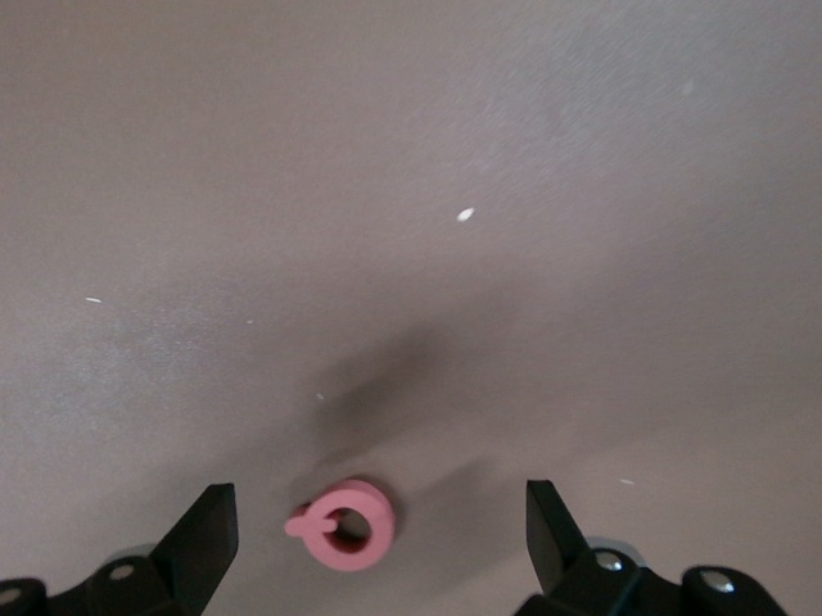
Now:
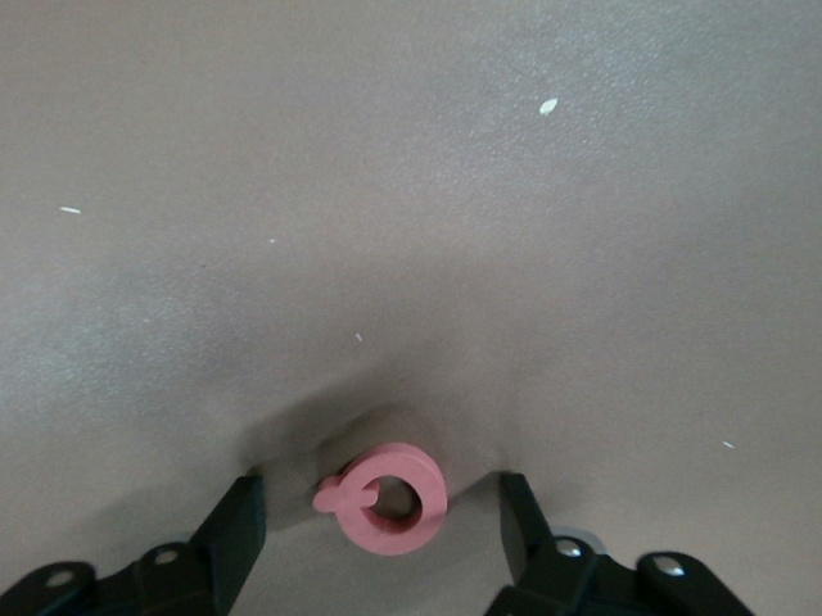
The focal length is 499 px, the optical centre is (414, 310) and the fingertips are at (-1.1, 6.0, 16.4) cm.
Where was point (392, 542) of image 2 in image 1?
[350, 560]
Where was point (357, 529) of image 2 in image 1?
[320, 550]
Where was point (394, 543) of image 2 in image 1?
[352, 560]
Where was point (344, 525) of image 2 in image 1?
[310, 546]
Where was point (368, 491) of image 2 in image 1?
[329, 520]
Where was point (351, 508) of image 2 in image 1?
[315, 533]
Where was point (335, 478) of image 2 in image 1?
[302, 508]
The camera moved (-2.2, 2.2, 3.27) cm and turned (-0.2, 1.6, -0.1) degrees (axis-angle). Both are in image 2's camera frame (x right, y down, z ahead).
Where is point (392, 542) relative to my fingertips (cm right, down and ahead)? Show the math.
Same point in image 1: (350, 560)
Lens distortion: small
Corrected for the turn = (350, 560) rotated by (0.2, -1.6, 0.1) degrees = (335, 559)
Shift in x = 335 − 392 = -57 px
Pixels from centre = 335 − 414 = -79 px
Depth = (focal length × move right − pixels from centre × move ahead) / shift = (499 × (-2.2) − (-79) × 3.27) / (-57) = (-1097.8 − (-258.33)) / (-57) = -839.47 / (-57) = 14.7 cm
Right of the camera = (x − centre x) × depth / focal length = (392 − 414) × 14.7 / 499 = -0.6 cm
Down from the camera = (y − centre y) × depth / focal length = (542 − 310) × 14.7 / 499 = 6.8 cm
From the fingertips = (right, down, depth) − fingertips = (-0.6, 6.8, 14.7) − (-1.1, 6.0, 16.4) = (0.5, 0.8, -1.7) cm
Between the fingers? yes
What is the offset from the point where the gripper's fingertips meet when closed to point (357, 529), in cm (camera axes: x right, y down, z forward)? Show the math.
Same point in image 1: (320, 550)
Lens distortion: small
Corrected for the turn = (320, 550) rotated by (0.2, -1.6, 0.1) degrees = (305, 549)
Shift in x = 305 − 357 = -52 px
Pixels from centre = 305 − 414 = -109 px
Depth = (focal length × move right − pixels from centre × move ahead) / shift = (499 × (-2.2) − (-109) × 3.27) / (-52) = (-1097.8 − (-356.43)) / (-52) = -741.37 / (-52) = 14.3 cm
Right of the camera = (x − centre x) × depth / focal length = (357 − 414) × 14.3 / 499 = -1.6 cm
Down from the camera = (y − centre y) × depth / focal length = (529 − 310) × 14.3 / 499 = 6.3 cm
From the fingertips = (right, down, depth) − fingertips = (-1.6, 6.3, 14.3) − (-1.1, 6.0, 16.4) = (-0.5, 0.3, -2.1) cm
Between the fingers? yes
